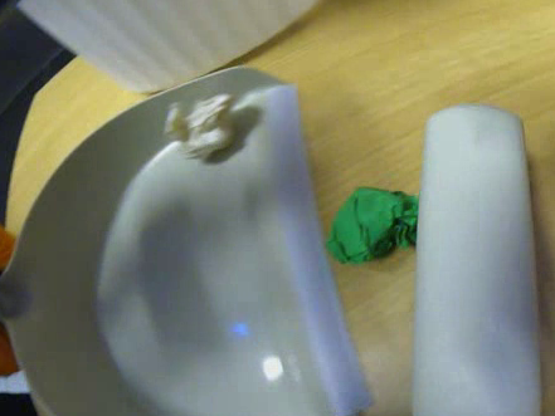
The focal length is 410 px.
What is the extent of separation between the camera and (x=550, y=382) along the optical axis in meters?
0.110

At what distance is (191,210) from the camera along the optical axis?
0.746 feet

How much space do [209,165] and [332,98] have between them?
79mm

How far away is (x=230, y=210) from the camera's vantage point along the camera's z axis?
21.4 cm

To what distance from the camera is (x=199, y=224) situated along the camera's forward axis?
22.0cm

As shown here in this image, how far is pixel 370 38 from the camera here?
236mm

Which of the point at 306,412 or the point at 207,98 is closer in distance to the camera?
the point at 306,412

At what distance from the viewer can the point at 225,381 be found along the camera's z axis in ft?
0.578

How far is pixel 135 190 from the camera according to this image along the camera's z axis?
0.842ft

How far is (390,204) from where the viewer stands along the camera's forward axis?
0.159 m

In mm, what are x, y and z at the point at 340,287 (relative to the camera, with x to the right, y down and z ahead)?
(27, 38, 168)

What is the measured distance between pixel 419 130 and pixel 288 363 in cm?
13.7

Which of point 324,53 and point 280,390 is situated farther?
point 324,53

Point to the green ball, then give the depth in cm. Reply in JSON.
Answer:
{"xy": [371, 224], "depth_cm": 16.1}

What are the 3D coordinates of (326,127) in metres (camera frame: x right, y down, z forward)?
(0.023, -0.048, 0.212)

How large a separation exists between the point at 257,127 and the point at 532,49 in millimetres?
161

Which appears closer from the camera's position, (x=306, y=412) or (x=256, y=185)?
(x=306, y=412)

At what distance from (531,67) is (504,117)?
9.9 cm
